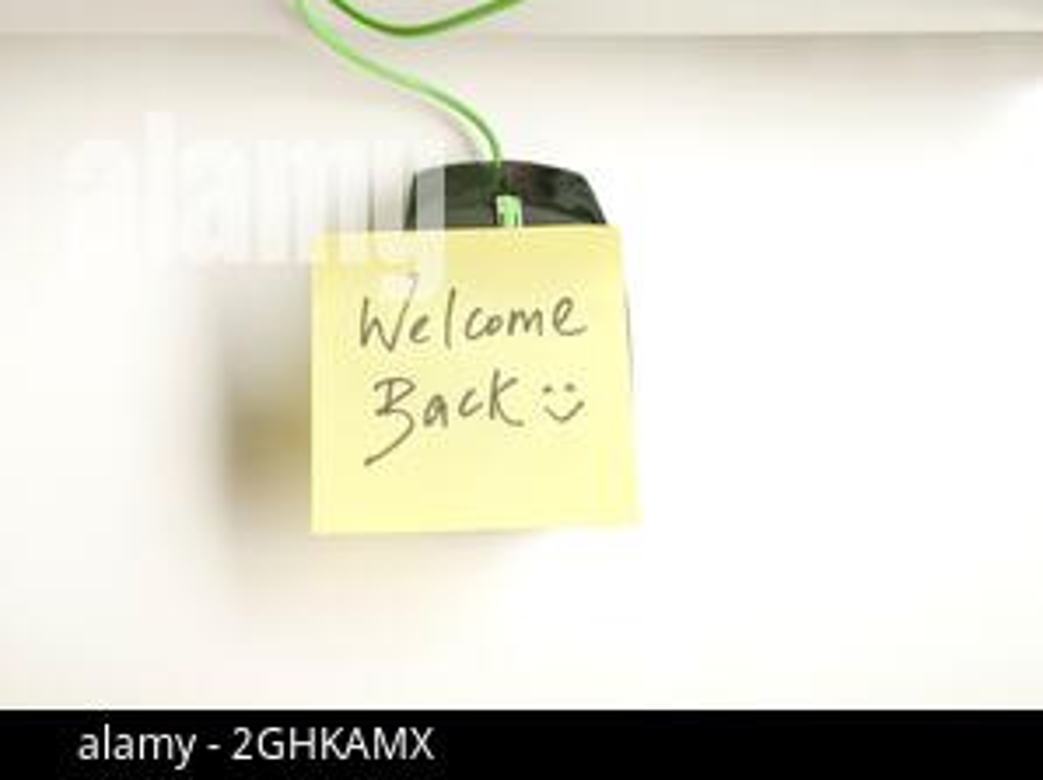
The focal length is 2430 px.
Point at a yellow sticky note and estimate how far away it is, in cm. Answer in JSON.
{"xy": [470, 383], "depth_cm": 58.4}
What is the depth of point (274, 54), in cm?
63.2
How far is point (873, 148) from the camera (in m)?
0.633
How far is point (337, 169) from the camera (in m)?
0.633
